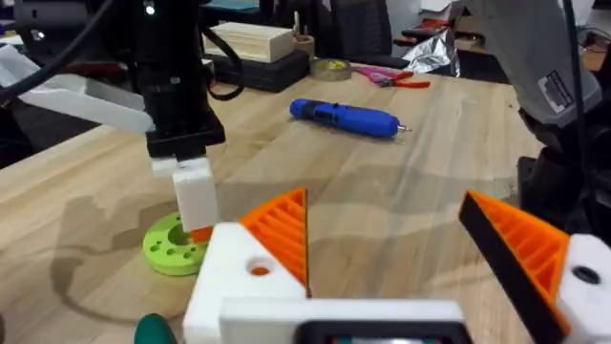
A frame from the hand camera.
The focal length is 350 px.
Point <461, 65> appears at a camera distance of 1775 mm.
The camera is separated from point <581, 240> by 161 mm.
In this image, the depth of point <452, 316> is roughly 103 mm.
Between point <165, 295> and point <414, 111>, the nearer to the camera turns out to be point <165, 295>.
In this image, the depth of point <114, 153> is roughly 560 mm.
